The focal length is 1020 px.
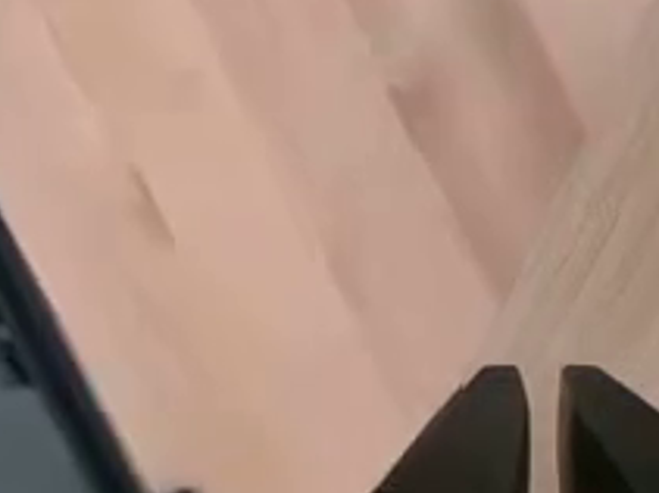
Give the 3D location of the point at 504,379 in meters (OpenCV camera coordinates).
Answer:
(0.018, 0.013, 0.101)

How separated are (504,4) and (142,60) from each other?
0.408 feet

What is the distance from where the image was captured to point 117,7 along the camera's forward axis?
350mm

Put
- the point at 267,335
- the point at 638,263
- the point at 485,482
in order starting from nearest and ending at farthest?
the point at 485,482 < the point at 638,263 < the point at 267,335

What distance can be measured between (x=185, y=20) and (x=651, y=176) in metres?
0.22

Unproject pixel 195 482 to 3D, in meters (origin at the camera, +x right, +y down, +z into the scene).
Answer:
(-0.045, 0.083, 0.366)

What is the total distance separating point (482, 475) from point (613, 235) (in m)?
0.10

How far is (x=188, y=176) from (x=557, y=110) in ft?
0.41

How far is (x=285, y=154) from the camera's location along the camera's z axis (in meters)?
0.34

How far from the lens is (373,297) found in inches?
13.15

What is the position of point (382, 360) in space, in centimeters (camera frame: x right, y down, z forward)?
(1.9, 3.8, 33.6)

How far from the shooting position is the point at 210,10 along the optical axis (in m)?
0.34

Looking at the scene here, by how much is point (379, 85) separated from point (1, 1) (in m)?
0.14

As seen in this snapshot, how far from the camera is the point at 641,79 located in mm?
160

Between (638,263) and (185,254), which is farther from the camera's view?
(185,254)

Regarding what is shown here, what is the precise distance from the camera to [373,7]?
32.1 cm

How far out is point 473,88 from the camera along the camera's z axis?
31.3cm

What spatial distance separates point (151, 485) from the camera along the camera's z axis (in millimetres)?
371

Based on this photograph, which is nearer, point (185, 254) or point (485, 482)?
point (485, 482)

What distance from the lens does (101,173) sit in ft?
1.19

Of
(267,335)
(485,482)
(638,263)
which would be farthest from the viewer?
(267,335)

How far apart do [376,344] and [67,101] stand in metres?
0.14
